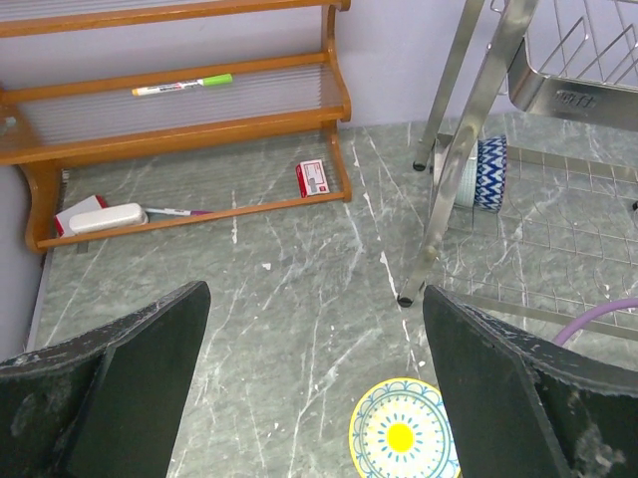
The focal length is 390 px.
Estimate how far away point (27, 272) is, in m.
0.573
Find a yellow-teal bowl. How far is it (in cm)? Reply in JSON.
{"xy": [401, 434], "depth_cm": 45.7}
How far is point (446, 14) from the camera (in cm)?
59.2
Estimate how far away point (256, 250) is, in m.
0.606
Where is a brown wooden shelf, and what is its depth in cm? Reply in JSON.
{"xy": [180, 111], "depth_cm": 62.2}
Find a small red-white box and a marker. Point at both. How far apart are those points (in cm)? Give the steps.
Small red-white box: pixel (314, 179), depth ≈ 64.6 cm
Marker: pixel (184, 87), depth ≈ 56.5 cm
Gap across the image ≈ 22.5 cm
Depth gap = 64.6 - 56.5 = 8.1 cm
Straight-line distance = √(gap across the image² + depth gap²) = √(22.5² + 8.1²) = 23.9 cm
